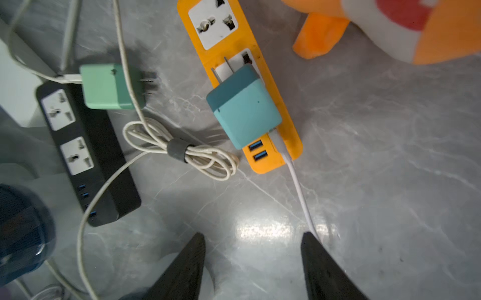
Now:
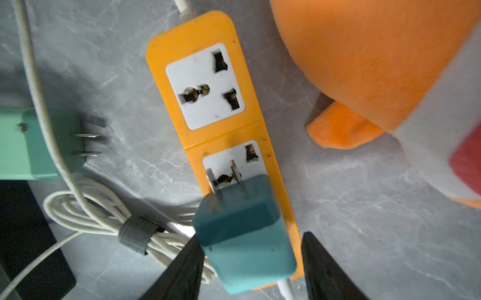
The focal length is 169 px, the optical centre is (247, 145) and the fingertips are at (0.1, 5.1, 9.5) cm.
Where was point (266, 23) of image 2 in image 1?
out of view
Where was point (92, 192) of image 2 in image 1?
[150, 123]
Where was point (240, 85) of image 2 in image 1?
[234, 11]
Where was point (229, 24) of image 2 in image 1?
out of view
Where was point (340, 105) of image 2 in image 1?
[311, 16]
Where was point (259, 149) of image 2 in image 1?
[251, 53]
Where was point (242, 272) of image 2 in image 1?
[241, 123]
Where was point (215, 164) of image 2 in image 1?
[223, 70]
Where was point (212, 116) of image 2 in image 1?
[218, 37]
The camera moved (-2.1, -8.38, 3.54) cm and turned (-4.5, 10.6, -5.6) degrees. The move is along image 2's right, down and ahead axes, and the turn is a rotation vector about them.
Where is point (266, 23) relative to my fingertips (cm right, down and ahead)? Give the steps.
Same point in image 1: out of view, so can't triangulate
Depth ≈ 11.0 cm
Right of the camera ≈ 1.2 cm
Down from the camera ≈ -7.5 cm
Offset = (right, down, depth) - fingertips = (1.2, -7.5, 11.0) - (0.1, 5.1, 9.5) = (1.1, -12.6, 1.5) cm
Is that point where the fingertips would close? no
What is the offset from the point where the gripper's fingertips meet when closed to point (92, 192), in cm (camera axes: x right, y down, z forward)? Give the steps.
Same point in image 1: (150, 123)
Lens distortion: small
Corrected for the turn = (150, 123) rotated by (4.5, -10.6, 5.6) degrees = (105, 93)
Parallax in y = 93 - 192 = -99 px
Pixels from centre = 93 - 145 = -52 px
Depth = (focal length · move down - pixels from centre · move ahead) / parallax = (169 · (-8.38) - (-52) · 3.54) / (-99) = (-1416.22 - (-184.08)) / (-99) = -1232.14 / (-99) = 12.4 cm
Right of the camera ≈ -11.4 cm
Down from the camera ≈ 3.3 cm
Offset = (right, down, depth) - fingertips = (-11.4, 3.3, 12.4) - (0.1, 5.1, 9.5) = (-11.5, -1.8, 2.9) cm
Is that point where the fingertips would close? no
